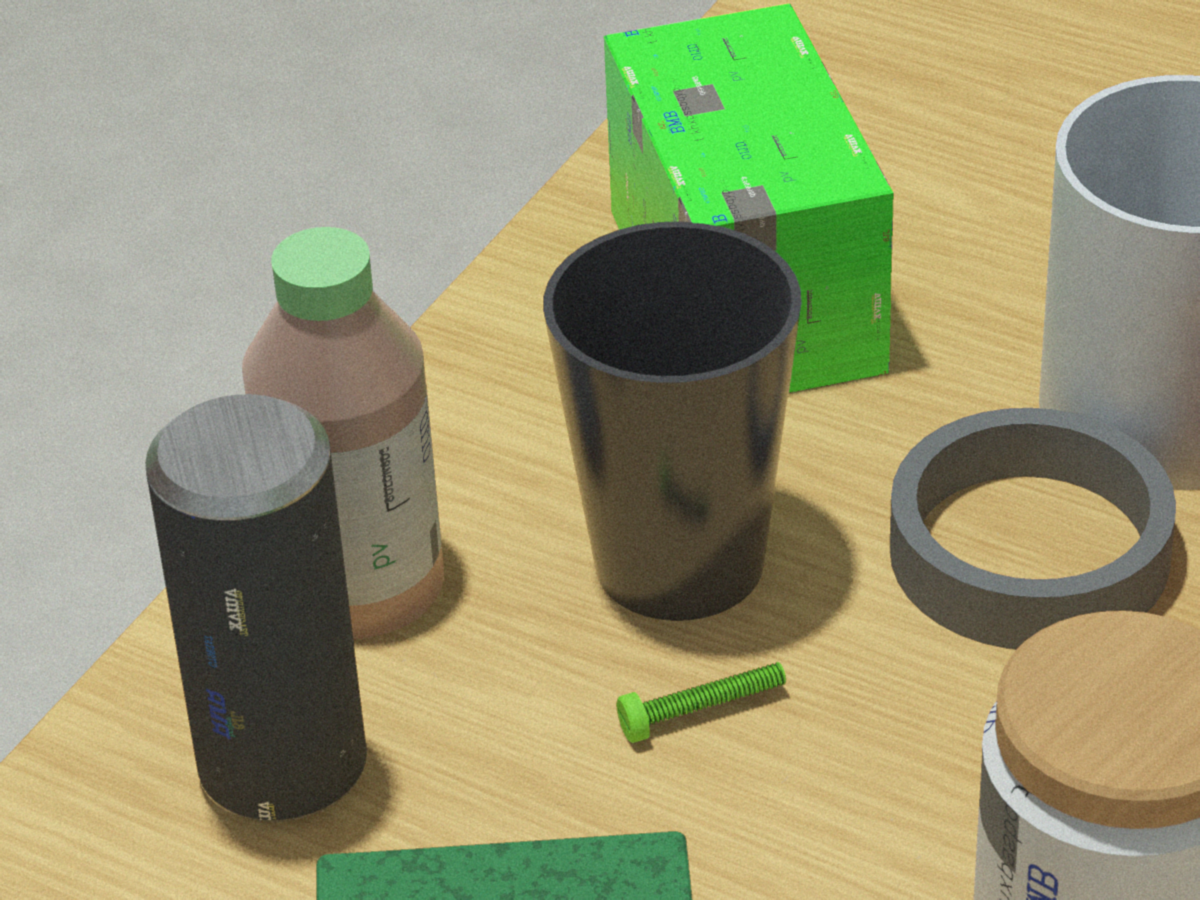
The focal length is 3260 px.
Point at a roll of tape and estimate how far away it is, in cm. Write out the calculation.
Position in the image: (1034, 455)
Edge pixels: (890, 529), (1173, 529)
Apparent size = 1173 - 890 = 283 px
Physical size ≈ 9.1 cm
Depth = focal length × physical size / apparent size = 3260 × 9.1 / 283 = 104.8 cm
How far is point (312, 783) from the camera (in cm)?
99.0
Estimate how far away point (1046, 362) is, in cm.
111.3
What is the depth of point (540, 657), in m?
1.052
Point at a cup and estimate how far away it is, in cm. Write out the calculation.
Position in the image: (675, 436)
Edge pixels: (655, 222), (733, 606)
Apparent size = √((733 - 655)² + (606 - 222)²) = 392 px
Physical size ≈ 12.9 cm
Depth = focal length × physical size / apparent size = 3260 × 12.9 / 392 = 107.3 cm
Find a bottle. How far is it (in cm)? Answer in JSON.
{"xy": [363, 417], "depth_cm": 100.2}
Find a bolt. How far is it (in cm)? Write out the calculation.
Position in the image: (693, 699)
Edge pixels: (619, 721), (784, 671)
Apparent size = √((784 - 619)² + (721 - 671)²) = 172 px
Physical size ≈ 5.6 cm
Depth = focal length × physical size / apparent size = 3260 × 5.6 / 172 = 106.1 cm
